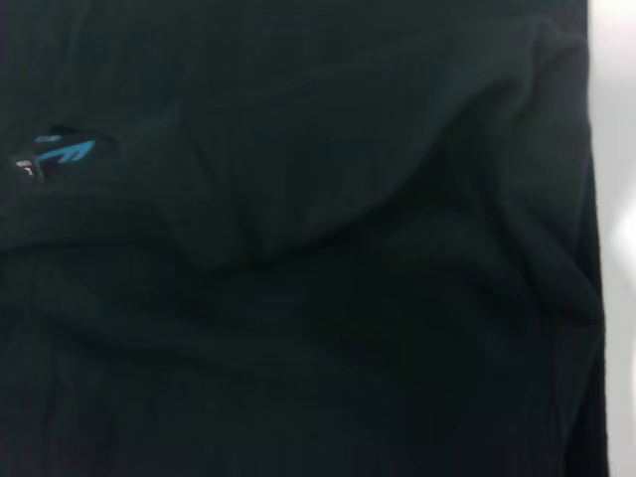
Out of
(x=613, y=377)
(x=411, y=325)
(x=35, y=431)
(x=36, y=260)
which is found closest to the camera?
(x=613, y=377)

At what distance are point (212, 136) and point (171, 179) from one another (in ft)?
0.092

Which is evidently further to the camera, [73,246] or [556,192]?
[73,246]

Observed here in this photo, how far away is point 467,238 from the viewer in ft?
0.742

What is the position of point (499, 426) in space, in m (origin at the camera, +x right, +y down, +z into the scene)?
(0.058, 0.061, 0.200)

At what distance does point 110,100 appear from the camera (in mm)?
317

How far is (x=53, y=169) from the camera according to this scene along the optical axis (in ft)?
1.011

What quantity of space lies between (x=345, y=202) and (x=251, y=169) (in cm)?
5.1

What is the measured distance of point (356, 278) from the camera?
23.6cm

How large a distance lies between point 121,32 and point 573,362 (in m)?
0.281

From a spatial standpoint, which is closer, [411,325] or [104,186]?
[411,325]

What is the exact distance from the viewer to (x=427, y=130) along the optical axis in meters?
0.246

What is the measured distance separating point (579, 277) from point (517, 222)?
0.094 ft

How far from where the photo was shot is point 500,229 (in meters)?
0.223

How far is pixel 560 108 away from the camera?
0.774ft

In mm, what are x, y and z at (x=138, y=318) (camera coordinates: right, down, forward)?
(-81, 34, 263)

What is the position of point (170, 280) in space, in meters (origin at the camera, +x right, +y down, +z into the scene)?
(-0.067, 0.018, 0.265)

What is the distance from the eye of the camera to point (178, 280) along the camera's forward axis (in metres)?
0.263

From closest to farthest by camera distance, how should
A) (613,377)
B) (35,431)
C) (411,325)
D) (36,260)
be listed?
(613,377), (411,325), (35,431), (36,260)

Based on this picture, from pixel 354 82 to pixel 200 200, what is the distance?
0.287 feet

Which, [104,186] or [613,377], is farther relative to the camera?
[104,186]

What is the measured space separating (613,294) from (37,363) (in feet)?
0.783

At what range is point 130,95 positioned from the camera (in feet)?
1.029
